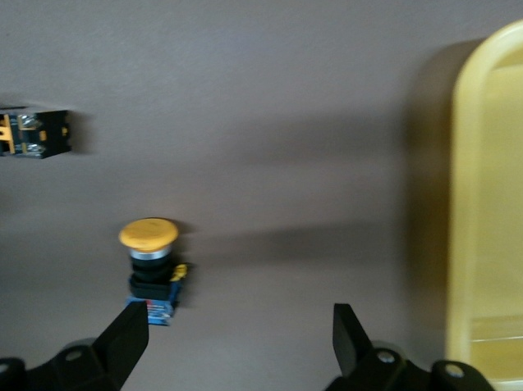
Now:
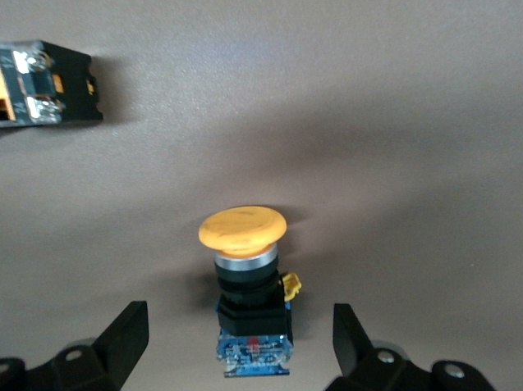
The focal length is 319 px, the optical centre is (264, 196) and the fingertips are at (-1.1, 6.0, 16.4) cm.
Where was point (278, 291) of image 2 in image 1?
[167, 274]
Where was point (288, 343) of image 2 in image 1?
[170, 307]
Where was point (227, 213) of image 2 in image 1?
[142, 222]
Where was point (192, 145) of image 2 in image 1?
[129, 172]
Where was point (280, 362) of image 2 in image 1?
[164, 318]
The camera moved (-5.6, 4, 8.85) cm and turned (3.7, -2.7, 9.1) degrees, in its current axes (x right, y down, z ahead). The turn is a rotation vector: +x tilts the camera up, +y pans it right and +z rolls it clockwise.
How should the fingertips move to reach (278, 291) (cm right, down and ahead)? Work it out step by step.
In image 1: (167, 274)
Lens distortion: small
Corrected for the turn = (167, 274) rotated by (-3.7, 2.7, -9.1) degrees = (197, 308)
Parallax in x = 197 - 278 = -81 px
Pixels from centre = 197 - 264 = -67 px
Depth = (focal length * move right - pixels from centre * move ahead) / parallax = (319 * (-5.6) - (-67) * 8.85) / (-81) = (-1786.4 - (-592.95)) / (-81) = -1193.45 / (-81) = 14.7 cm
Right of the camera = (x - centre x) * depth / focal length = (278 - 264) * 14.7 / 319 = 0.6 cm
Down from the camera = (y - centre y) * depth / focal length = (291 - 196) * 14.7 / 319 = 4.4 cm
From the fingertips = (right, down, depth) - fingertips = (0.6, 4.4, 14.7) - (-1.1, 6.0, 16.4) = (1.7, -1.6, -1.7) cm
Would closing now pinch that exact spot? maybe
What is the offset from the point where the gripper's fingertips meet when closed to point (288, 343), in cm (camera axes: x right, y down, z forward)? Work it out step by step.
In image 1: (170, 307)
Lens distortion: small
Corrected for the turn = (170, 307) rotated by (-3.7, 2.7, -9.1) degrees = (204, 342)
Parallax in x = 204 - 288 = -84 px
Pixels from centre = 204 - 264 = -60 px
Depth = (focal length * move right - pixels from centre * move ahead) / parallax = (319 * (-5.6) - (-60) * 8.85) / (-84) = (-1786.4 - (-531)) / (-84) = -1255.4 / (-84) = 14.9 cm
Right of the camera = (x - centre x) * depth / focal length = (288 - 264) * 14.9 / 319 = 1.1 cm
Down from the camera = (y - centre y) * depth / focal length = (343 - 196) * 14.9 / 319 = 6.9 cm
From the fingertips = (right, down, depth) - fingertips = (1.1, 6.9, 14.9) - (-1.1, 6.0, 16.4) = (2.2, 0.9, -1.5) cm
Would closing now pinch that exact spot? maybe
